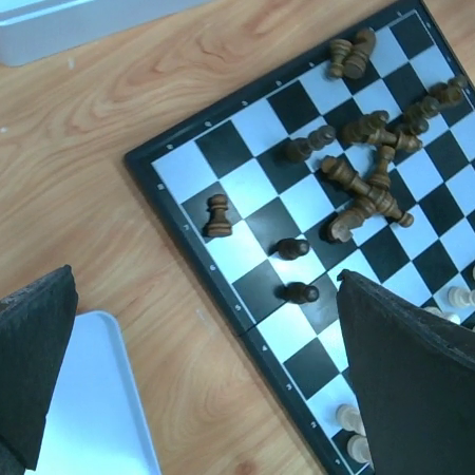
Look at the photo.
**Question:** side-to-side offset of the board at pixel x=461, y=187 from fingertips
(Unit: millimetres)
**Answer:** Right: 201 millimetres.

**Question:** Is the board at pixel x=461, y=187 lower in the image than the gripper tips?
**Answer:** No.

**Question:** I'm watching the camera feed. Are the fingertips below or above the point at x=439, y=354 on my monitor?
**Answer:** Above.

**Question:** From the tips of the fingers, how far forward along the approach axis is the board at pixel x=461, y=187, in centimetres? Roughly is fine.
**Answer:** 17 centimetres.

